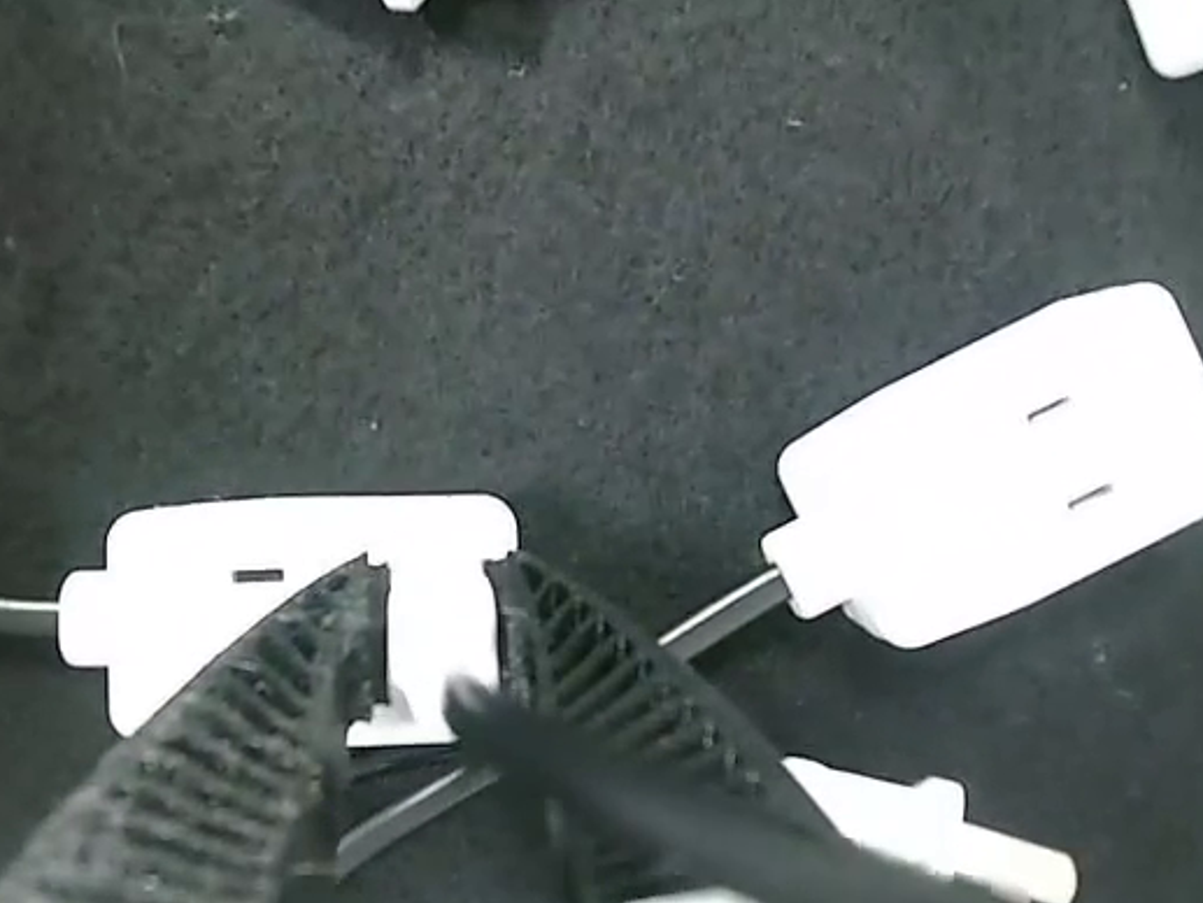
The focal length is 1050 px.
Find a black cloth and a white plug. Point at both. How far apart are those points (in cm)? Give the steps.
Black cloth: pixel (157, 219), depth ≈ 13.8 cm
White plug: pixel (1062, 443), depth ≈ 12.5 cm
Gap across the image ≈ 11.5 cm
Depth gap = 13.8 − 12.5 = 1.3 cm
Distance = √(gap across the image² + depth gap²) = √(11.5² + 1.3²) = 11.6 cm
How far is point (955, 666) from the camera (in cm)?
14.5
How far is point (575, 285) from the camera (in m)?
0.14
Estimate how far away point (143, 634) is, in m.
0.13
